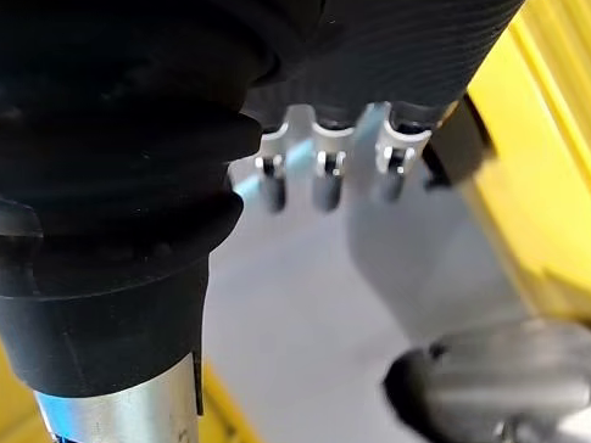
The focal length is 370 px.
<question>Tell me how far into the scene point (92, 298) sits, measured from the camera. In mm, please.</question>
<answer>Approximately 67 mm.</answer>
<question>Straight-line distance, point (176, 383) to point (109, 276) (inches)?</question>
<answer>That's roughly 1.6 in.</answer>
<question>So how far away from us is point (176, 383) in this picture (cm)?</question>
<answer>It's about 8.7 cm away.</answer>
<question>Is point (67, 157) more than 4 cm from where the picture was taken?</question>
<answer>Yep.</answer>
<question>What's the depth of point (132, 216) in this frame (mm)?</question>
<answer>The camera is 63 mm from point (132, 216).</answer>
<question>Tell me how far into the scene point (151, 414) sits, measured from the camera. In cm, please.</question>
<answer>About 8.4 cm from the camera.</answer>
